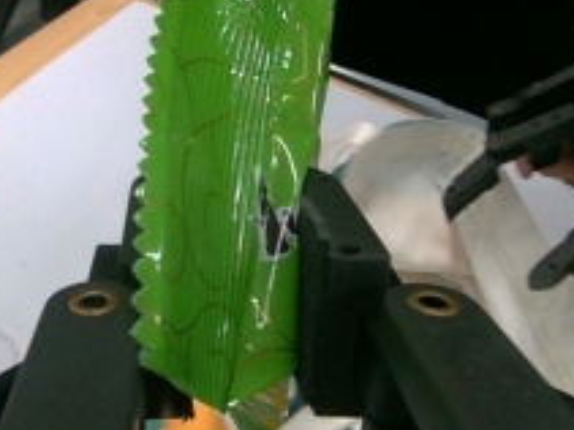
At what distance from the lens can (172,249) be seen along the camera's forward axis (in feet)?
0.245

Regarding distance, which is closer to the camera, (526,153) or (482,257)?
(526,153)

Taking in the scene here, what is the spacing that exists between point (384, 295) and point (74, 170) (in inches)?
16.61

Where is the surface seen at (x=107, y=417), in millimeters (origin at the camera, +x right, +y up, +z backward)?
(-18, -21, -58)

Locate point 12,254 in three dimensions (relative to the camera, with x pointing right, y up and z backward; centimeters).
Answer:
(-19.4, -2.8, -39.3)

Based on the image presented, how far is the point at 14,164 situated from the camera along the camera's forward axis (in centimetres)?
44.8

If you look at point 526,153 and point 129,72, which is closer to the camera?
point 526,153

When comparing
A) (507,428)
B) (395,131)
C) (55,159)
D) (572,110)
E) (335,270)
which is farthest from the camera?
(55,159)

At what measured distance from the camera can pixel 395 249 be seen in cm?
42.5

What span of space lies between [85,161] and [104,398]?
1.441 ft

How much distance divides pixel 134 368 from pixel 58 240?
0.376 metres

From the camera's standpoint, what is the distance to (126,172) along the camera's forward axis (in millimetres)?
475

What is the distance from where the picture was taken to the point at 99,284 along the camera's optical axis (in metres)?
0.083

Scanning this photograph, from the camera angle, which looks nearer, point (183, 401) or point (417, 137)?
point (183, 401)

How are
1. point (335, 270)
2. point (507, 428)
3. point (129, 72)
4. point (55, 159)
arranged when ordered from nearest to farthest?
point (507, 428) → point (335, 270) → point (55, 159) → point (129, 72)

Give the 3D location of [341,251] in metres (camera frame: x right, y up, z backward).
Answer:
(0.007, -0.005, -0.085)

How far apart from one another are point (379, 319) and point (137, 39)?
1.898 ft

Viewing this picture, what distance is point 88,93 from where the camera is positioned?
526 millimetres

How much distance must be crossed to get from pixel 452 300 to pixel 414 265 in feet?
1.144

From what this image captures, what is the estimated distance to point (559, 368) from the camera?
38.8 cm

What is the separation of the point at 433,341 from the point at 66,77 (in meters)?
0.532

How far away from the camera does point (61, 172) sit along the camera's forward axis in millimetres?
455

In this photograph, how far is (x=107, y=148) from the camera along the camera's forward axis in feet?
1.599
